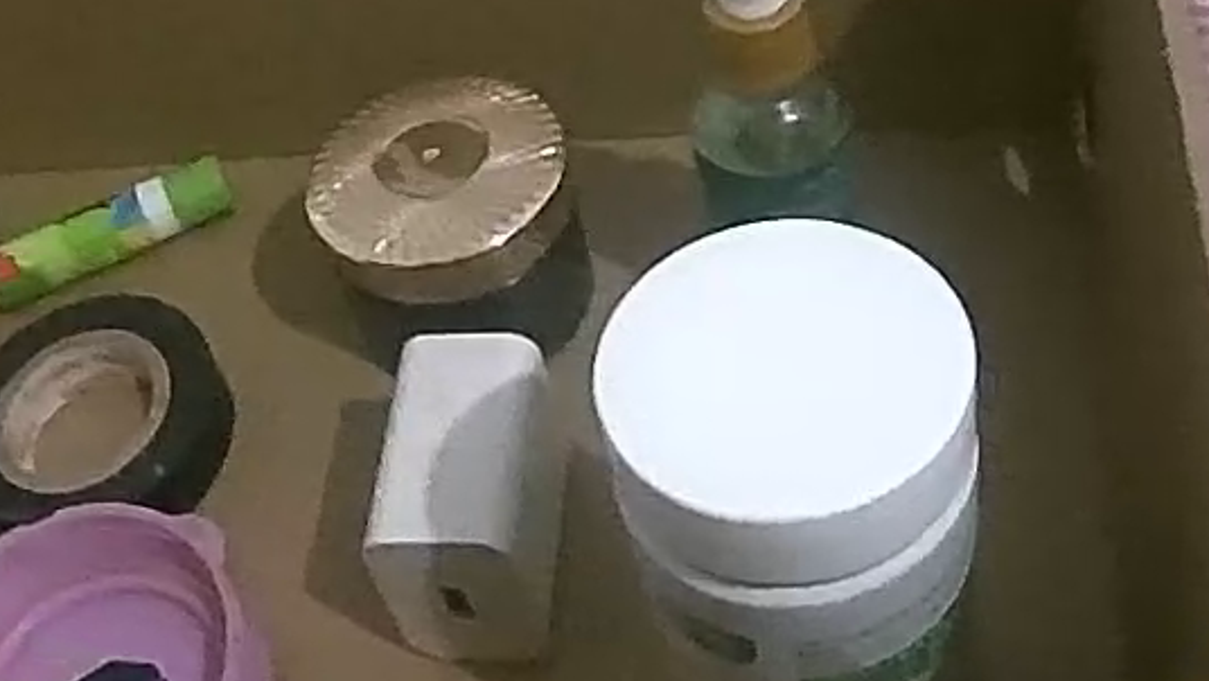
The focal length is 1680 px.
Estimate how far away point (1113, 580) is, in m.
0.293
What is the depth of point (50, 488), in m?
0.330
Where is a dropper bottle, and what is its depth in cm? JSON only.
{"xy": [772, 138], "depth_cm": 31.2}
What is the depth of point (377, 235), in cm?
32.1
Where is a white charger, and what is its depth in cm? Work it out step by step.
Pixel: (461, 515)
Edges: (452, 659), (479, 334)
Span in the image = √((479 - 452)² + (659 - 334)²) = 326 px
True span ≈ 6.0 cm
Depth = focal length × true span / span in the image = 1680 × 6.0 / 326 = 30.9 cm
